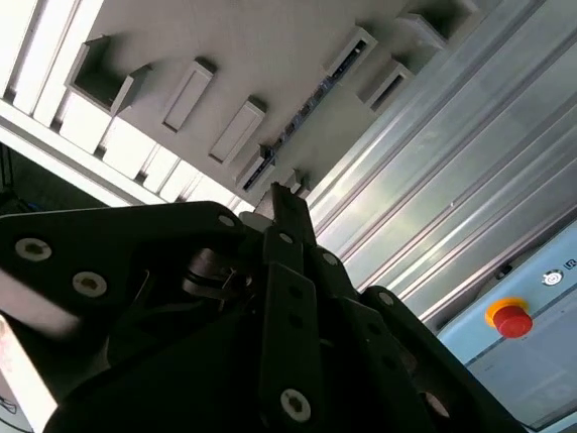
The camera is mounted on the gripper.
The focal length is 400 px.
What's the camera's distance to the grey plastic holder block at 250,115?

11.8 inches

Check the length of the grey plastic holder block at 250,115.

2.2 inches

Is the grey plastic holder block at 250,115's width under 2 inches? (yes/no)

yes

